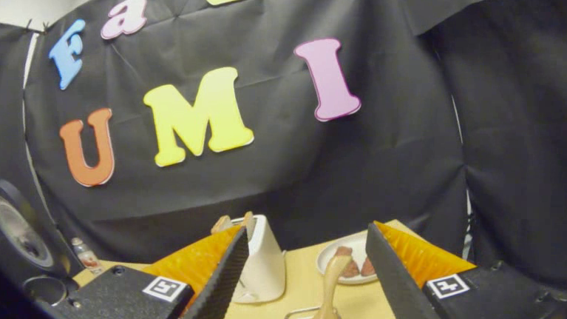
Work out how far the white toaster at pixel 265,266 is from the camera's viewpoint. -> 39.9 centimeters
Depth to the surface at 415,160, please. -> 75.5 centimeters
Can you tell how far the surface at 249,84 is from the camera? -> 72.7 centimeters
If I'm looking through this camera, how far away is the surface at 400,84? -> 71.3 centimeters
